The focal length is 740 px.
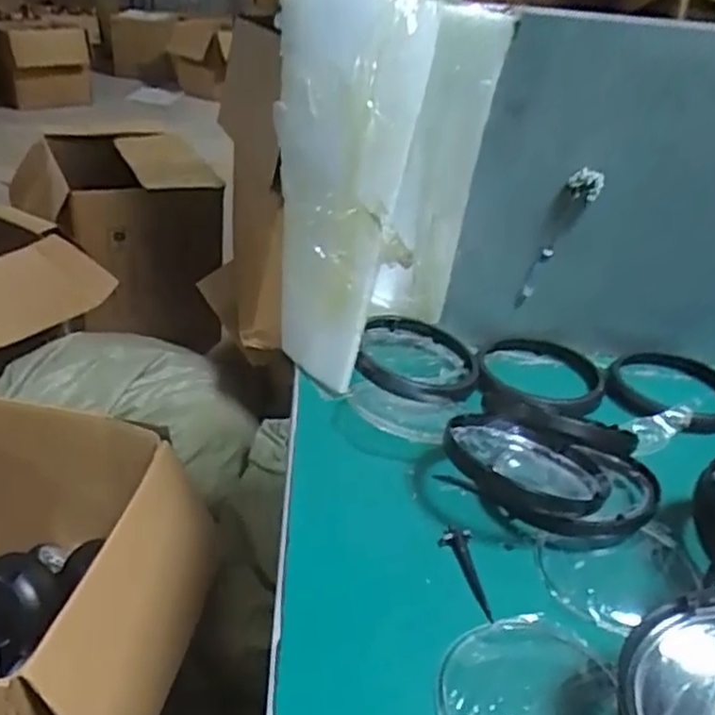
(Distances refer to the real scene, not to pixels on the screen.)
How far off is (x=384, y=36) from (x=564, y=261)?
11.56 inches

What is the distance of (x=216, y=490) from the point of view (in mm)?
1345

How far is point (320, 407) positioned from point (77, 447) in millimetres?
535

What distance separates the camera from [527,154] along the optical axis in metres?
0.754

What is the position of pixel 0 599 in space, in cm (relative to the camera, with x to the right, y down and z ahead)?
(-46.3, 31.3, 91.7)

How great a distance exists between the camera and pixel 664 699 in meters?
0.419

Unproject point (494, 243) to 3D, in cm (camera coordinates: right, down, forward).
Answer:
(14.6, -12.0, 81.0)

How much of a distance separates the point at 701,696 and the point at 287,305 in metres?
0.515

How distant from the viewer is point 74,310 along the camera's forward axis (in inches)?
65.72

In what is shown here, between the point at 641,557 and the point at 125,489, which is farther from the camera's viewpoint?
the point at 125,489

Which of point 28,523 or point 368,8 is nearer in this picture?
point 368,8

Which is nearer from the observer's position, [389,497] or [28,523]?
[389,497]

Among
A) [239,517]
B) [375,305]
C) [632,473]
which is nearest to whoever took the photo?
[632,473]

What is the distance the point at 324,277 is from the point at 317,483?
0.201 meters

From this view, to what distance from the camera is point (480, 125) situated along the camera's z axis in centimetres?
73.8

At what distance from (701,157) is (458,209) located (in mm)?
235

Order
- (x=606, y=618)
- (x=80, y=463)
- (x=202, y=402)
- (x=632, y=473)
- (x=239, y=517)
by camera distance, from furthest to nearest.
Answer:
(x=202, y=402), (x=239, y=517), (x=80, y=463), (x=632, y=473), (x=606, y=618)

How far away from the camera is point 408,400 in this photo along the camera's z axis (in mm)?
719

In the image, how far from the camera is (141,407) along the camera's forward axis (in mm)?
1444

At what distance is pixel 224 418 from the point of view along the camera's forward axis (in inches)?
58.99

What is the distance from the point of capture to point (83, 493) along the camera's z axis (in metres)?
1.143

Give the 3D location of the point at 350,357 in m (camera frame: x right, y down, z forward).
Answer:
(-0.007, 0.001, 0.718)

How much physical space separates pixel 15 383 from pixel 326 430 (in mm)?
950
